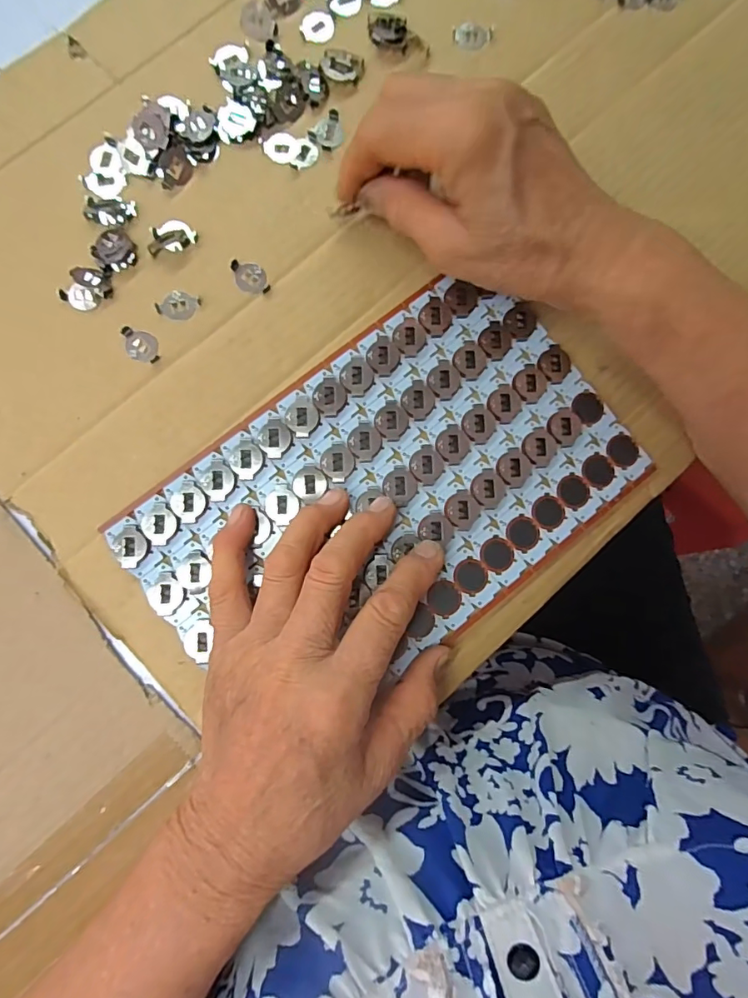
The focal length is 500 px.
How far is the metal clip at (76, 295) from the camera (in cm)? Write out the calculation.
Opposite edges: (59, 289), (97, 308)
Physical span ≈ 2.2 cm
Apparent span = √((97 − 59)² + (308 − 289)²) = 42 px
Depth = focal length × physical span / apparent span = 500 × 2.2 / 42 = 26.2 cm
